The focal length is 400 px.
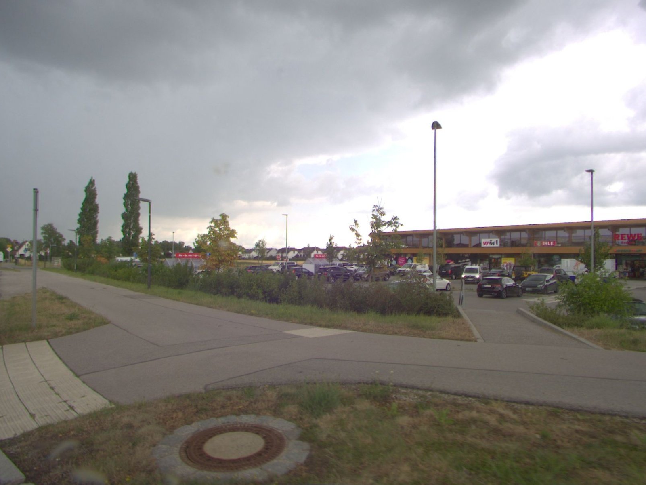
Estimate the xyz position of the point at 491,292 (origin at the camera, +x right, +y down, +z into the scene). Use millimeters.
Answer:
(11343, 3217, 26837)

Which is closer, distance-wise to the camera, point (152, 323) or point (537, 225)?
point (152, 323)

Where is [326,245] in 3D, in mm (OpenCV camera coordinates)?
(414, 356, 47434)

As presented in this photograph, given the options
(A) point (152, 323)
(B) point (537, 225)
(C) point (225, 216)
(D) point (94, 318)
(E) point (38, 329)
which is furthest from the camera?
(B) point (537, 225)

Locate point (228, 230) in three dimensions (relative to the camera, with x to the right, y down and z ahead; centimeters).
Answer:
(-612, -72, 2552)

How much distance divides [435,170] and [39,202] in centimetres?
1458

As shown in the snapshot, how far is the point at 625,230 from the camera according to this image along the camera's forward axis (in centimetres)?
5948

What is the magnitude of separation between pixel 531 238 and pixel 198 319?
71.7m

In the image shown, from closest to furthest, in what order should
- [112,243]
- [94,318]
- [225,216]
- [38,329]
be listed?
[38,329] < [94,318] < [225,216] < [112,243]

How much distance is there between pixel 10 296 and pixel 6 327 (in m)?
8.56

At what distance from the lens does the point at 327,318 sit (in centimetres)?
914

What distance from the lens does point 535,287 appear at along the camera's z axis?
99.9ft

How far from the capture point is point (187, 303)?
41.1 feet

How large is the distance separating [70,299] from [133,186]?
230 ft

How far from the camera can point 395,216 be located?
15.8 metres

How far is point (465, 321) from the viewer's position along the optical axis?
9.40 metres

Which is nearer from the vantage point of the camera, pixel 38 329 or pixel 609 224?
pixel 38 329

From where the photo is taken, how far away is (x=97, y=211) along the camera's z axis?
233 ft

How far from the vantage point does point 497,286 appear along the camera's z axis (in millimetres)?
26449

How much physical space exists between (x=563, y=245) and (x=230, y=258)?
60.6 m

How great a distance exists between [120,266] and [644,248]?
61.4m

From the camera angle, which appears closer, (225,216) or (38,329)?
(38,329)

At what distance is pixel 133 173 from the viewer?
75.8 meters
